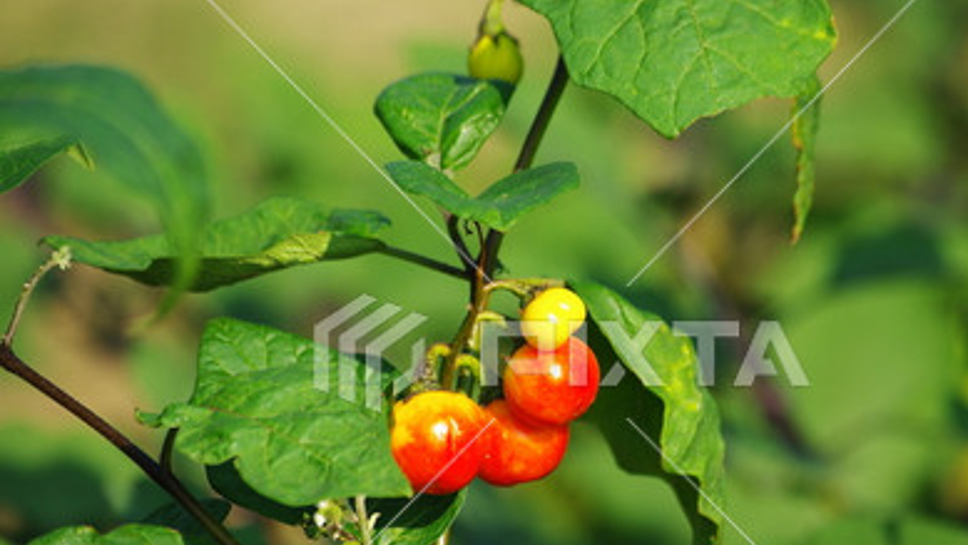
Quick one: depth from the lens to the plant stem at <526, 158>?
Roughly 51.5 centimeters

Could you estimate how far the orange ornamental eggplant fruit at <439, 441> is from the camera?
Roughly 48.7 centimeters

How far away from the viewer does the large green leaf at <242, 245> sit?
Roughly 52.7 centimeters

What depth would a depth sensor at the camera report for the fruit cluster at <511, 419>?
Roughly 51.8 centimeters

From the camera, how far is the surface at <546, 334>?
Roughly 49.6 centimeters

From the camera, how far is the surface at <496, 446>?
Roughly 51.4 centimeters

